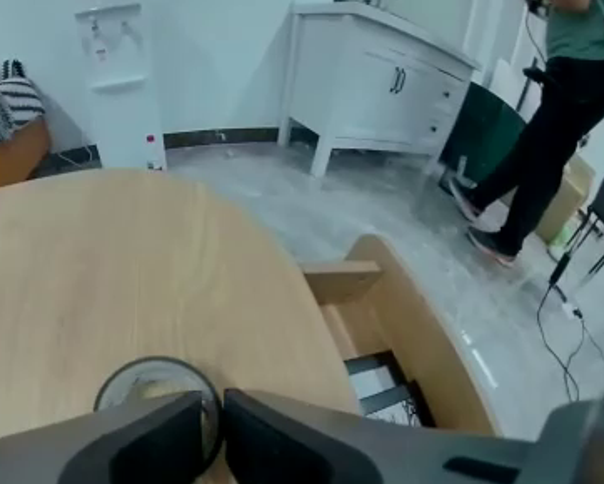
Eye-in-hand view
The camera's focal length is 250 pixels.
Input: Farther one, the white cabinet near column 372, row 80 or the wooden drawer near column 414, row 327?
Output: The white cabinet
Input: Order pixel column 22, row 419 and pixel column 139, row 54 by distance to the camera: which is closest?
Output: Pixel column 22, row 419
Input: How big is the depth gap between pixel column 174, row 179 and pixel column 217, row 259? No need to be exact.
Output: 3 inches
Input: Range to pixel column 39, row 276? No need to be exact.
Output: 4 inches
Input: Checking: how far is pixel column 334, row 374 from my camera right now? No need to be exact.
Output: 5 inches
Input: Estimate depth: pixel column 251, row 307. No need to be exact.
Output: 6 inches
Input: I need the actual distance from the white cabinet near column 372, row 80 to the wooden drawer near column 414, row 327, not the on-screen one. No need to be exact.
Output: 46 inches
